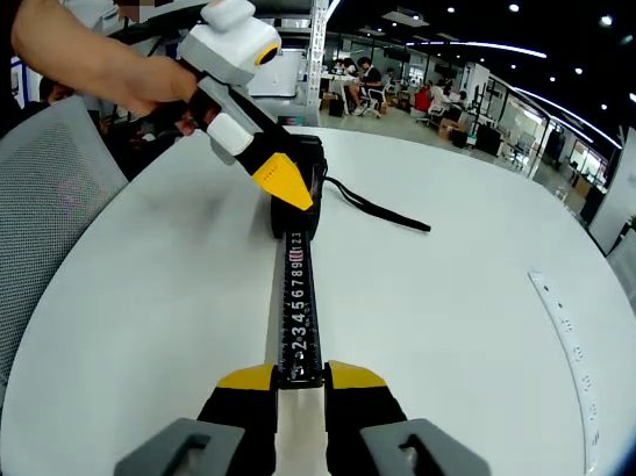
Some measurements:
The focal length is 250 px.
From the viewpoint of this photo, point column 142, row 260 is 187 millimeters away.
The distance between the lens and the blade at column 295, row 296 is 151 millimeters.
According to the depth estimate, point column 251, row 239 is 225 millimeters from the camera.
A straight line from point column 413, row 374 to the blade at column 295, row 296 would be 99 millimeters long.
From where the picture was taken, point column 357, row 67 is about 3728 millimeters away.
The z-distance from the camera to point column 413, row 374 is 141 millimeters.
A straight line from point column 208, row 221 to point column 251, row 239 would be 58 millimeters long.
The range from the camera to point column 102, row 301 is 145 millimeters.
